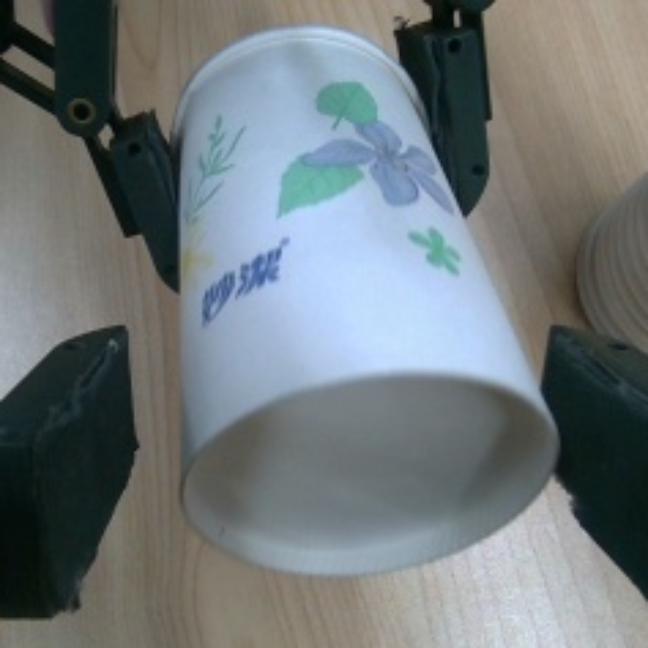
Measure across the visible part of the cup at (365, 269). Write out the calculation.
True size ≈ 10.0 cm
Opposite edges: (362, 38), (371, 571)
Apparent size = √((371 − 362)² + (571 − 38)²) = 533 px
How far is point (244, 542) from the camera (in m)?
0.095
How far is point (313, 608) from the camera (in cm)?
17.7
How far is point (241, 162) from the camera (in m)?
0.097
